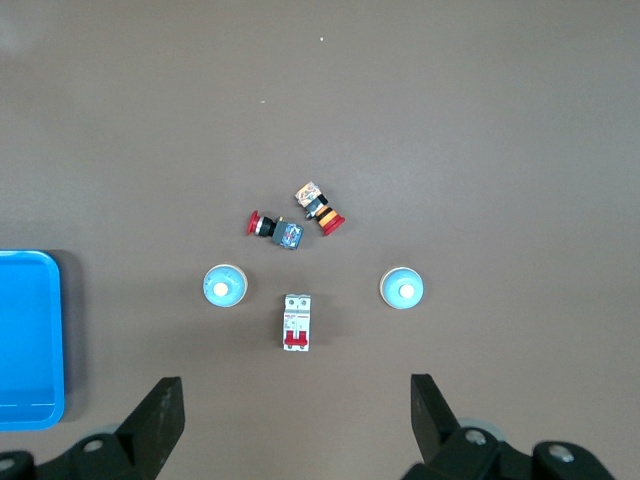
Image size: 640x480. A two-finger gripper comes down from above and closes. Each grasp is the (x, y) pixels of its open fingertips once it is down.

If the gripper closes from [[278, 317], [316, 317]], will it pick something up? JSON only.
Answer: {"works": true}

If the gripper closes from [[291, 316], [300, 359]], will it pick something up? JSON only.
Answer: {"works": false, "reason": "finger_hits_object"}

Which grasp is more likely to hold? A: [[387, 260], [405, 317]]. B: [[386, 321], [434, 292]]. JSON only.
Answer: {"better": "A", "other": "slips"}

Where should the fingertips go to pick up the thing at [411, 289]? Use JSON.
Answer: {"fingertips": [[384, 308], [417, 265]]}

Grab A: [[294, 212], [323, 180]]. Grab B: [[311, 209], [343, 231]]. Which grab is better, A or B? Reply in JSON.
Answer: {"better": "A", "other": "finger_hits_object"}

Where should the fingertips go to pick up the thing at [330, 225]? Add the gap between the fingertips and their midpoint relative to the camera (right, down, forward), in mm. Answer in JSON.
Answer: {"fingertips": [[292, 194], [345, 223]], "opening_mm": 89, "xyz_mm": [-5, -48, 575]}

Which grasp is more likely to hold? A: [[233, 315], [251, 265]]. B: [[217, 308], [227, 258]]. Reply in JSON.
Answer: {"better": "B", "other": "slips"}

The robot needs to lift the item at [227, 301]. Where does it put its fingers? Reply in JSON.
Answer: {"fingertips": [[209, 261], [243, 306]]}

